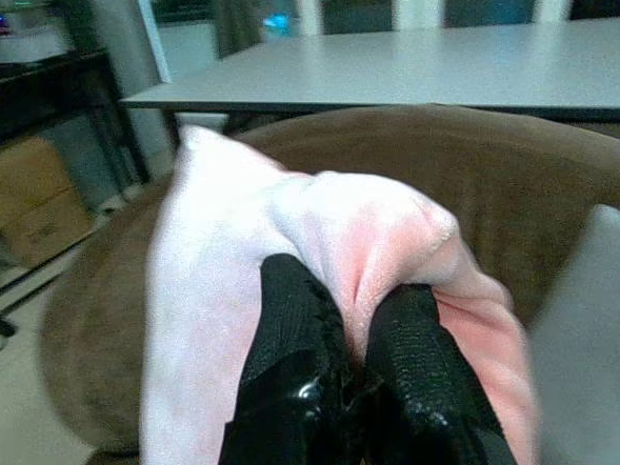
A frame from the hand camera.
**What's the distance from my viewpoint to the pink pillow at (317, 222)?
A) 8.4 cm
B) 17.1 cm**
A) 8.4 cm

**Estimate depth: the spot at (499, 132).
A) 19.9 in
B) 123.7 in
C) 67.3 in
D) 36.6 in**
A) 19.9 in

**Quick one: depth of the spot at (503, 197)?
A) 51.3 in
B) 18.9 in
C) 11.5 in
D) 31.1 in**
B) 18.9 in

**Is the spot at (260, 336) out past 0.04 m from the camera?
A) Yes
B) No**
A) Yes

